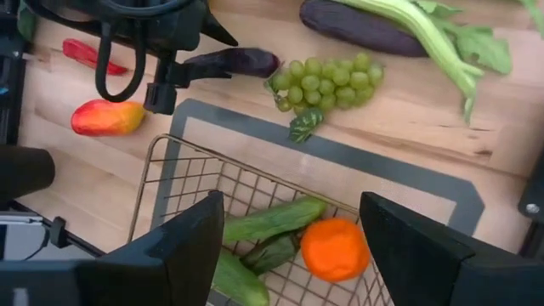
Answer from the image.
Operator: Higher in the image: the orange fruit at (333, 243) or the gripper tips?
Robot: The gripper tips
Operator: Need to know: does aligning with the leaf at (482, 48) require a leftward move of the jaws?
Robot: Nope
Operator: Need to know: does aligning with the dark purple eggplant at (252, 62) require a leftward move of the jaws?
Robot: Yep
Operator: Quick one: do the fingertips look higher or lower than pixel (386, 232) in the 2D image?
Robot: Higher
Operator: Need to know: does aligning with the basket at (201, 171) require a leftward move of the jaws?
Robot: Yep
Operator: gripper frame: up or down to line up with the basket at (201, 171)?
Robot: Down
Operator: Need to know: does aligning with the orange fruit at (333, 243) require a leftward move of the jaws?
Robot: Nope
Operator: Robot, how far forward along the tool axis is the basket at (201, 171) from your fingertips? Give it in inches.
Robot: 11.3 inches
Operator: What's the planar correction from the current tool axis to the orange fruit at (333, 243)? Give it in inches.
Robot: Right: 2.2 inches, then down: 5.2 inches
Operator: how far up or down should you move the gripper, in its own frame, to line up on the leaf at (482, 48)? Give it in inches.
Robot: Up: 2.4 inches
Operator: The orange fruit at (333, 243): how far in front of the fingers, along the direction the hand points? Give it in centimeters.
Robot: 14.3 centimeters
